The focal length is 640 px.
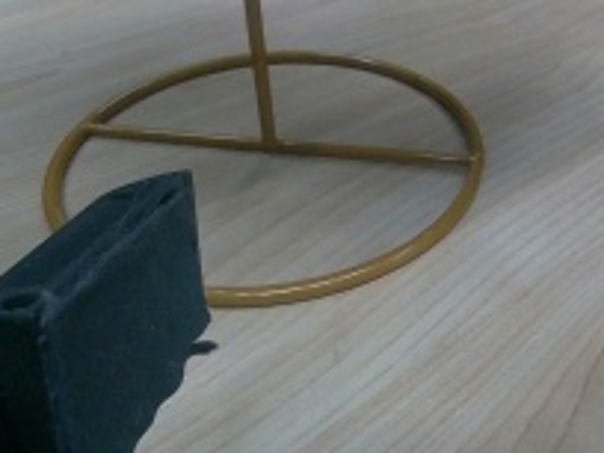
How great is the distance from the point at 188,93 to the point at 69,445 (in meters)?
0.238

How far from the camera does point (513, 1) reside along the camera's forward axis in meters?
0.354

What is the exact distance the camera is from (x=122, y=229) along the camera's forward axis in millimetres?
84

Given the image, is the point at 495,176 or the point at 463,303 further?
the point at 495,176

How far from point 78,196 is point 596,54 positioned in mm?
241

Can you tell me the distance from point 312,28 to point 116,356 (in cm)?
29.0

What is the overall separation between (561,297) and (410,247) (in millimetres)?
48

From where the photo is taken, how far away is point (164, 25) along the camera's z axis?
357 mm

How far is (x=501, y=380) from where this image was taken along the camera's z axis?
6.43 inches

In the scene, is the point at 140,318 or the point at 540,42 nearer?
the point at 140,318

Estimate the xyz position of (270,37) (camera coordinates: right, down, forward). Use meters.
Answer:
(-0.015, -0.099, 0.335)

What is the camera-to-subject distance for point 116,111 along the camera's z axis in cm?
28.4

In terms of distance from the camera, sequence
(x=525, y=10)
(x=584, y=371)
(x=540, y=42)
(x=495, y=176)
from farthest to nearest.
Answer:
(x=525, y=10)
(x=540, y=42)
(x=495, y=176)
(x=584, y=371)

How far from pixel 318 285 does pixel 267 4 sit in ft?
0.763

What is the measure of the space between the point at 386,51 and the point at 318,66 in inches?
1.46

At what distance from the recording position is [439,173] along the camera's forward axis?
232 millimetres

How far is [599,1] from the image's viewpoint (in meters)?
0.347

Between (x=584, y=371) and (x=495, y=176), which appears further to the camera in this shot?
(x=495, y=176)

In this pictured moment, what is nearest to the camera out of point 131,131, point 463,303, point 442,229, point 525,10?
point 463,303

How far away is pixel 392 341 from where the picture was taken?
17.7 centimetres

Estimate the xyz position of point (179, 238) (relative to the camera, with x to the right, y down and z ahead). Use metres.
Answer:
(-0.016, 0.001, 0.092)

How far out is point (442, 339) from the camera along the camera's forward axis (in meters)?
0.176

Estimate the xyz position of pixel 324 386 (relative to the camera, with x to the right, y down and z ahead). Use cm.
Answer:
(0.6, 4.1, 16.9)
